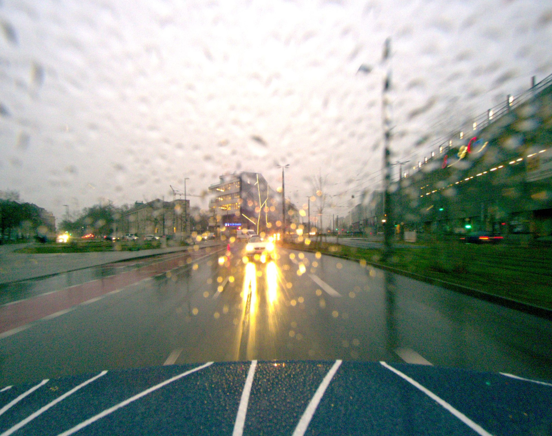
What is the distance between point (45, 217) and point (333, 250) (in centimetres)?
8480

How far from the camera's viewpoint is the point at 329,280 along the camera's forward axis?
842 centimetres

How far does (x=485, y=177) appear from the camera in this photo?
2138 inches

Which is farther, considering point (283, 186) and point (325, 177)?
point (283, 186)

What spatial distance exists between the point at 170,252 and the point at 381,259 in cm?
1717

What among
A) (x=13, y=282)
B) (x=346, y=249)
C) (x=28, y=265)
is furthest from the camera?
(x=346, y=249)

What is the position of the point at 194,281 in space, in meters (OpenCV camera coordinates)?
(-2.98, 2.32, 8.71)

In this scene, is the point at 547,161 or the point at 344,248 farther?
the point at 547,161

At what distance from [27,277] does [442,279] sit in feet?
52.5

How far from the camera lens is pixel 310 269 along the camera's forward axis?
11.1 meters

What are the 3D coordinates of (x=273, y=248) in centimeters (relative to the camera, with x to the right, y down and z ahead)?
(-23, 203, 1655)

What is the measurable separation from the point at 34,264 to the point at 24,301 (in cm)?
956

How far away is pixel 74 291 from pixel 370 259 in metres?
13.2

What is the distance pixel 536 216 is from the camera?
42.9m

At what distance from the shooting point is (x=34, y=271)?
1117 centimetres

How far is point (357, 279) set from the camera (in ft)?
28.5

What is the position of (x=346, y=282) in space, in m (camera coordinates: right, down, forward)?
(2.19, 2.06, 8.05)

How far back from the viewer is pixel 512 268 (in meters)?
11.7

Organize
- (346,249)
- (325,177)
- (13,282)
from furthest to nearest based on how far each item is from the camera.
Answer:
(346,249), (325,177), (13,282)

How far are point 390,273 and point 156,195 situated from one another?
2805cm

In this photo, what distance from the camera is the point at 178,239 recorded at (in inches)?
1720

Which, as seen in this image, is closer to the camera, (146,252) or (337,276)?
(337,276)

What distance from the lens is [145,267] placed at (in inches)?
502
